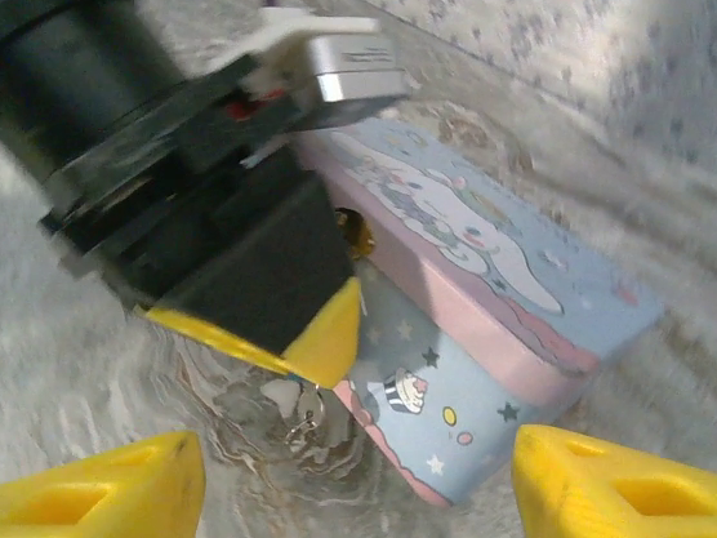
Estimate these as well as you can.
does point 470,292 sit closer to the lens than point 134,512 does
nope

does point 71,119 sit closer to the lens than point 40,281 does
yep

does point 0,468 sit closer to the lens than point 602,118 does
yep

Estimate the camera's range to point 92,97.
12.5cm

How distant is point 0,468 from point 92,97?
18.2cm

